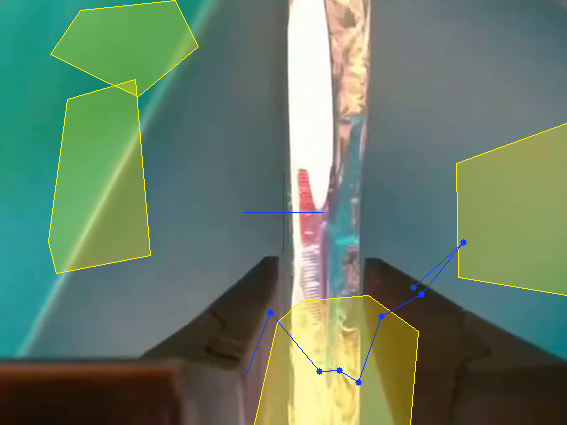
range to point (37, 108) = 13 cm
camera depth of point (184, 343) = 6 cm
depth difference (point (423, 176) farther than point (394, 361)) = 4 cm
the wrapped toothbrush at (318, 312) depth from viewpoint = 12 cm
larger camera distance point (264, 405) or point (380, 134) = Point (380, 134)
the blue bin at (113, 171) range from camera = 13 cm
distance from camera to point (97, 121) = 13 cm
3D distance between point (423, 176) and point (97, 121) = 10 cm
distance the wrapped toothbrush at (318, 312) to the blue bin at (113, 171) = 8 cm
